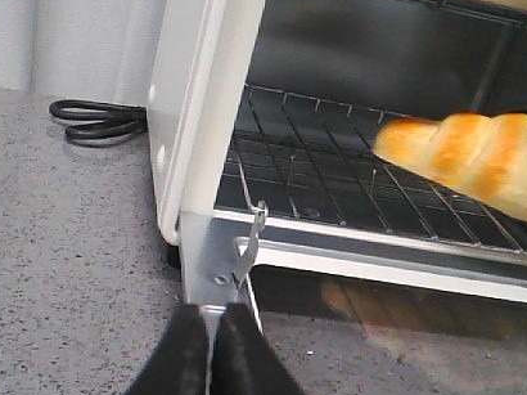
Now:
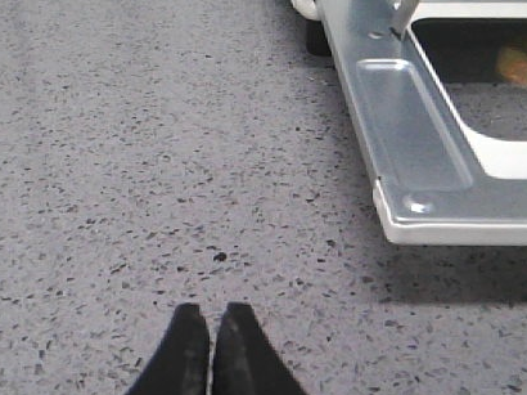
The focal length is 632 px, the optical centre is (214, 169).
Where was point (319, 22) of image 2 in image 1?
[177, 248]
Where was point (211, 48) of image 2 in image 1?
[82, 247]
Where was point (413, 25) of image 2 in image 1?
[251, 271]
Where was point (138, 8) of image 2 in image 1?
[21, 193]
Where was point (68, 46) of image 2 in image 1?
out of view
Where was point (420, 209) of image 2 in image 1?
out of view
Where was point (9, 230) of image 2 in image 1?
out of view
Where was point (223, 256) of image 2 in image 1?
out of view
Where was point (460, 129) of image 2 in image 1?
hidden
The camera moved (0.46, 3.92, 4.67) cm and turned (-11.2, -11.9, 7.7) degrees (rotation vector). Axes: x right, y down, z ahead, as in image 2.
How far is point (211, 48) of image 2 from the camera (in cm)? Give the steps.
In image 1: (82, 247)
Lens distortion: small
Corrected for the turn = (82, 247) rotated by (11.2, 11.9, -7.7) degrees = (219, 130)
Disparity in y = 130 − 48 = 82 px
Pixels from centre = 130 − 169 = -39 px
Depth = (focal length × move down − pixels from centre × move ahead) ÷ disparity = (632 × 3.92 − (-39) × 4.67) ÷ 82 = (2477.44 − (-182.13)) ÷ 82 = 2659.57 ÷ 82 = 32.4 cm
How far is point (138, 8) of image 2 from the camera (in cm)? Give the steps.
In image 1: (21, 193)
Lens distortion: small
Corrected for the turn = (21, 193) rotated by (11.2, 11.9, -7.7) degrees = (153, 86)
Disparity in y = 86 − 8 = 78 px
Pixels from centre = 86 − 169 = -83 px
Depth = (focal length × move down − pixels from centre × move ahead) ÷ disparity = (632 × 3.92 − (-83) × 4.67) ÷ 78 = (2477.44 − (-387.61)) ÷ 78 = 2865.05 ÷ 78 = 36.7 cm
